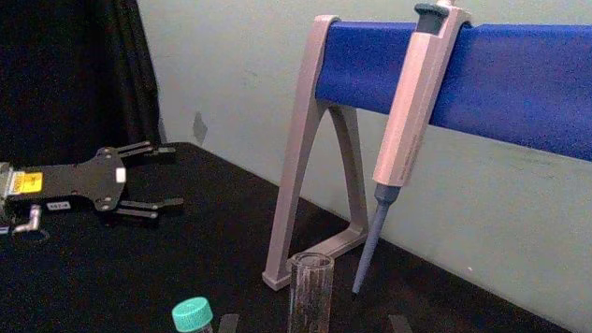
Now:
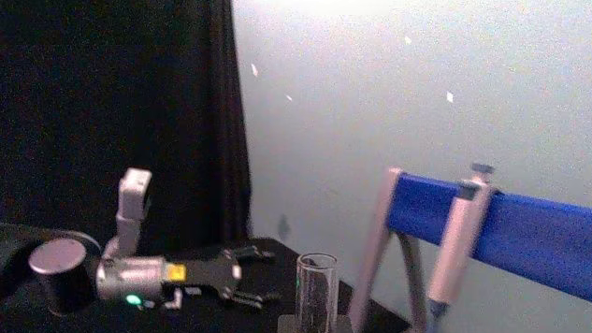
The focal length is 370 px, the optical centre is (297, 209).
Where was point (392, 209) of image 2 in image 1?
[322, 72]
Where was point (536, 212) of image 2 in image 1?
[522, 46]
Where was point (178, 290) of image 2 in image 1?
[35, 207]
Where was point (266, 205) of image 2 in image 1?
[176, 102]
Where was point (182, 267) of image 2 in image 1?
[38, 174]
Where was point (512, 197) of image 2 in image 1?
[485, 28]
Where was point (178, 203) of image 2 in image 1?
[62, 106]
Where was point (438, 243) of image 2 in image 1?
[385, 110]
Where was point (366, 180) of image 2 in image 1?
[289, 53]
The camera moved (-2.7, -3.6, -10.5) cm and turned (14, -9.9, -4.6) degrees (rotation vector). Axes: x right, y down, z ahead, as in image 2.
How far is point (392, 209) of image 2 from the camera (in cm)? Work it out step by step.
Match in image 1: (322, 72)
Lens distortion: small
With the camera's turn undone = (322, 72) rotated by (-14, 9.9, 4.6) degrees = (392, 171)
Parallax in y = 171 - 209 = -38 px
Pixels from centre = 171 - 209 = -38 px
Depth = (focal length * move down - pixels from centre * move ahead) / parallax = (370 * (-3.6) - (-38) * (-10.5)) / (-38) = (-1332 - 399) / (-38) = -1731 / (-38) = 45.6 cm
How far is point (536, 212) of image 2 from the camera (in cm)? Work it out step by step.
Match in image 1: (522, 46)
Lens distortion: small
With the camera's turn undone = (522, 46) rotated by (-14, 9.9, 4.6) degrees = (609, 153)
Parallax in x = 609 - 536 = 73 px
Pixels from centre = 609 - 297 = 312 px
Depth = (focal length * move right - pixels from centre * move ahead) / parallax = (370 * (-2.7) - 312 * (-10.5)) / 73 = (-999 - (-3276)) / 73 = 2277 / 73 = 31.2 cm
